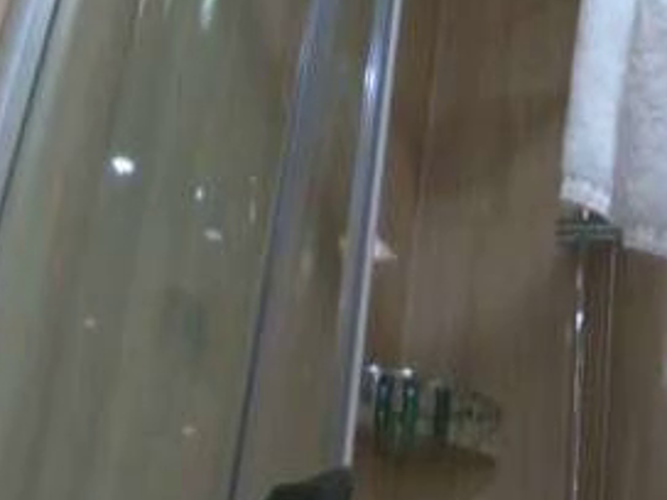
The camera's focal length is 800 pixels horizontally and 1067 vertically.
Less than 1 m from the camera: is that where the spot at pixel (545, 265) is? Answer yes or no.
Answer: no
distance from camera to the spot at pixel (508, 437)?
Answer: The spot at pixel (508, 437) lies at roughly 1.44 m from the camera.
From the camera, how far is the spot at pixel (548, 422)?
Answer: From the viewpoint of this photo, the spot at pixel (548, 422) is 1.40 m away.
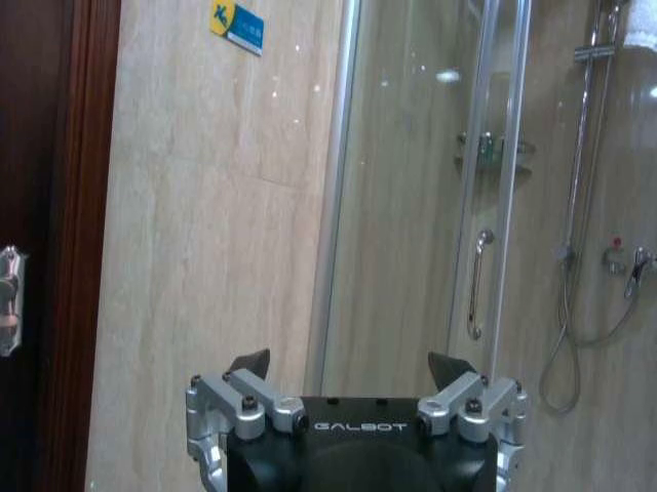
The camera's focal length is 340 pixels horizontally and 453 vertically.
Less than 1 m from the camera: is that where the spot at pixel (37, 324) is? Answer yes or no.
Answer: yes
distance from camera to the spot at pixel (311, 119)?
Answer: The spot at pixel (311, 119) lies at roughly 0.86 m from the camera.
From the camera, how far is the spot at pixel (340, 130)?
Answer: From the viewpoint of this photo, the spot at pixel (340, 130) is 0.89 m away.
